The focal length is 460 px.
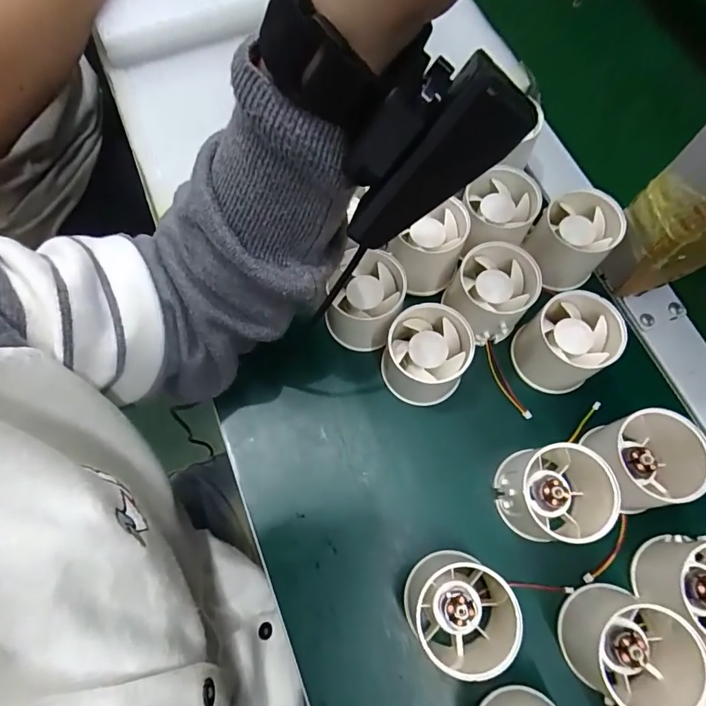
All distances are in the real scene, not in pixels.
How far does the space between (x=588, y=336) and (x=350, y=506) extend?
0.185m

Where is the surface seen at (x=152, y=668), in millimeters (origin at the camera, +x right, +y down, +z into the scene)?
(-88, 138, 203)

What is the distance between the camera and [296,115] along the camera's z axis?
15.9cm

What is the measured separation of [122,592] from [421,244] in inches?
10.06

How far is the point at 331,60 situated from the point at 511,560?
280mm

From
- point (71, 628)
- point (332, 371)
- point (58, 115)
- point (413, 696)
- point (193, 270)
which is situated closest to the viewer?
point (71, 628)

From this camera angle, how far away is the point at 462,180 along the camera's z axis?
0.522 feet

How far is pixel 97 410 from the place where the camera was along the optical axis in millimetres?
227

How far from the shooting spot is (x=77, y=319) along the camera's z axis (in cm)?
21.4

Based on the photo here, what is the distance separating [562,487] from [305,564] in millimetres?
160

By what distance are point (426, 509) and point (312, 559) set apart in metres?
0.077

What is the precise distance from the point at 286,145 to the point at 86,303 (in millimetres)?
125

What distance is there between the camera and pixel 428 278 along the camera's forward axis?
1.054 feet

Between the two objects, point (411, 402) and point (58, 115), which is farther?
point (58, 115)

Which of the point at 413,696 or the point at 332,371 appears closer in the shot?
the point at 413,696

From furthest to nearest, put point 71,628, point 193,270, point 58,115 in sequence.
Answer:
point 58,115, point 193,270, point 71,628

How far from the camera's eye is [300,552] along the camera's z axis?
28.6 centimetres

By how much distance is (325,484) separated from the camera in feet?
0.981

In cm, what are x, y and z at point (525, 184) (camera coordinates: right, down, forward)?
(12.0, -11.7, 32.0)

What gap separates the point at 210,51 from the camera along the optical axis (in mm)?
407

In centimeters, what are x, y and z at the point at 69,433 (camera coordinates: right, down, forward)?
(-13.7, 3.9, 22.3)

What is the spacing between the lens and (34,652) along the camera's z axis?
170mm

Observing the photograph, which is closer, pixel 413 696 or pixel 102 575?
pixel 102 575
